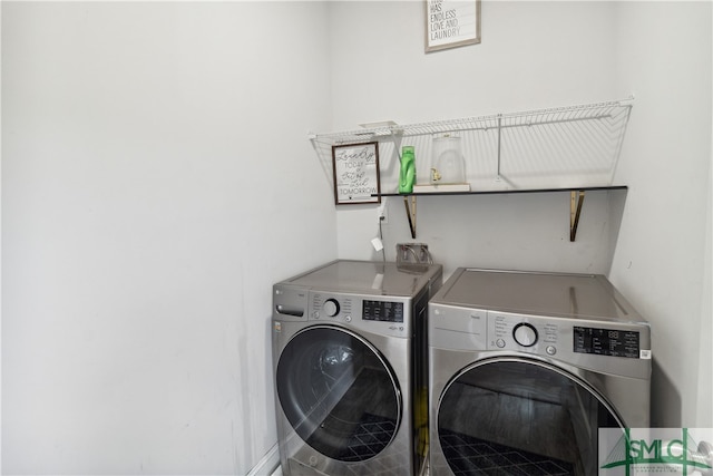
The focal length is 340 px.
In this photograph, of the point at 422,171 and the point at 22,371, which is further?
the point at 422,171

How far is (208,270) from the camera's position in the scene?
4.17 feet

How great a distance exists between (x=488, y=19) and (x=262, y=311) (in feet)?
6.09

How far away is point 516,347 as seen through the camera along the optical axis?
110cm

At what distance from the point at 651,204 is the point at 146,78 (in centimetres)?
166

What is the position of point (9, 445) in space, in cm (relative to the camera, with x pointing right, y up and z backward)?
(-79, -47, -78)

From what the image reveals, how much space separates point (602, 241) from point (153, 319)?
6.32 ft

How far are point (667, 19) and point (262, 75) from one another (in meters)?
1.45

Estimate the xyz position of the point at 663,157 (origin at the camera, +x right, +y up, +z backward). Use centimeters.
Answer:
(93, 24, -104)

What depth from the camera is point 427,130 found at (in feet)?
6.39

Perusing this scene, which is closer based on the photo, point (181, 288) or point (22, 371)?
point (22, 371)

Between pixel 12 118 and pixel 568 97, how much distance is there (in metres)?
2.05

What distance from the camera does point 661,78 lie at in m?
1.06

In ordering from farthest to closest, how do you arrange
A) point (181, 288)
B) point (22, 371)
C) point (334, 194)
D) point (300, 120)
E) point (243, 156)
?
point (334, 194) > point (300, 120) > point (243, 156) > point (181, 288) > point (22, 371)

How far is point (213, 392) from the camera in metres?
1.28

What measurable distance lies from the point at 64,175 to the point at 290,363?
1065 mm

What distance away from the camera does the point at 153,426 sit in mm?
1062

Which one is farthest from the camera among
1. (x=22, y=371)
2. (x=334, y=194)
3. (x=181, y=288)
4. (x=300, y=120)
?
(x=334, y=194)

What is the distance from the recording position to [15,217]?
776 millimetres

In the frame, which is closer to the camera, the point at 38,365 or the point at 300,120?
the point at 38,365

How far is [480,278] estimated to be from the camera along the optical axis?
166 centimetres

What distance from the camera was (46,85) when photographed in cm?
82

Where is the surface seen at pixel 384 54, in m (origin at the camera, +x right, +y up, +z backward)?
(0.17, 1.09, -2.02)
